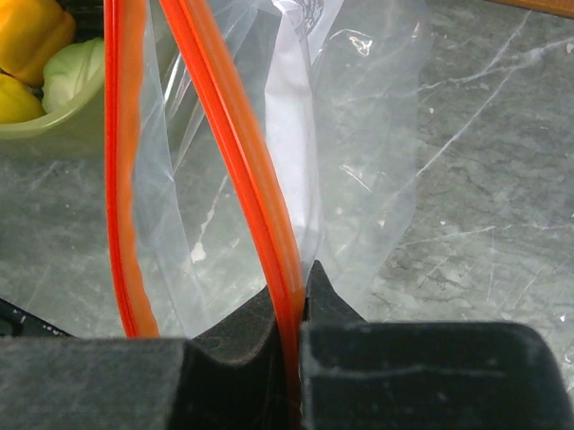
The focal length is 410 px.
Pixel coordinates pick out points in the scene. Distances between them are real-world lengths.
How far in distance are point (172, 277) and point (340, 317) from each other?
14.03 inches

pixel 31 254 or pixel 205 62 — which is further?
pixel 31 254

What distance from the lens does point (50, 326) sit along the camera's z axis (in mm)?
443

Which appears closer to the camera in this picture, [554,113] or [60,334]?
[554,113]

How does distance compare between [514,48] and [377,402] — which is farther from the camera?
[514,48]

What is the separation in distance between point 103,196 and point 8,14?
0.584 feet

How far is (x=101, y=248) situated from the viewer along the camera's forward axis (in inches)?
17.29

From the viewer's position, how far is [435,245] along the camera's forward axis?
374 millimetres

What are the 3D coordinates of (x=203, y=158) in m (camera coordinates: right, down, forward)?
(-0.084, -0.057, 0.426)

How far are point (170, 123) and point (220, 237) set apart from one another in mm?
121

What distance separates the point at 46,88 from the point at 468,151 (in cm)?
36.6

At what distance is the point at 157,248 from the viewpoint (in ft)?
1.38

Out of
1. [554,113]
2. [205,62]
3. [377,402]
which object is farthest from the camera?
[554,113]

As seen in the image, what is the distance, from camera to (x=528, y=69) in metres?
0.37

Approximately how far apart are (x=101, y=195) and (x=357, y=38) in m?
0.31

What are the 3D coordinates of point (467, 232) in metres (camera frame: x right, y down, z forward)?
(0.168, 0.016, 0.370)

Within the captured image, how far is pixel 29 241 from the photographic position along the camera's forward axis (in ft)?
1.50

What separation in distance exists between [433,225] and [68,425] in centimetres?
37.9

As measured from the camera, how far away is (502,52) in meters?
0.38

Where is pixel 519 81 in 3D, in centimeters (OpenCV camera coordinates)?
(22.0, -12.6, 37.2)

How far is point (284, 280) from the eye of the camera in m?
0.10

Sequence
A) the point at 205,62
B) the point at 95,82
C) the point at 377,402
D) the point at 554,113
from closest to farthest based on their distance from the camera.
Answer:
the point at 377,402, the point at 205,62, the point at 95,82, the point at 554,113

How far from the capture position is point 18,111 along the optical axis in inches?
14.86
